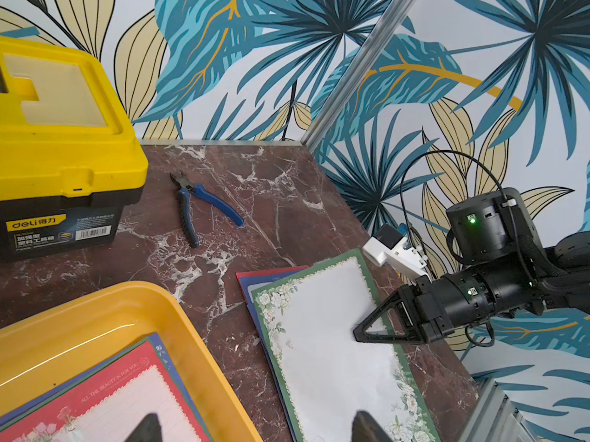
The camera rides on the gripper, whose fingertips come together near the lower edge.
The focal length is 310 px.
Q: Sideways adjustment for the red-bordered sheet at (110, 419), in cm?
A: Left: 15.4 cm.
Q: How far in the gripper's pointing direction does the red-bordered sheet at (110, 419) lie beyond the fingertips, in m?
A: 0.155 m.
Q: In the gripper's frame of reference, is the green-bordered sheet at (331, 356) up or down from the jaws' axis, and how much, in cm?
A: Down: 21.7 cm.
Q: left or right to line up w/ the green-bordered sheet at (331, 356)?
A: Right.
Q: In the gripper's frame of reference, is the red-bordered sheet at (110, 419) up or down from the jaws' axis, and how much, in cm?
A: Down: 21.3 cm.
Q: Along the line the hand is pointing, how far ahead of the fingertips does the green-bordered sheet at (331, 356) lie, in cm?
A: 24.4 cm.
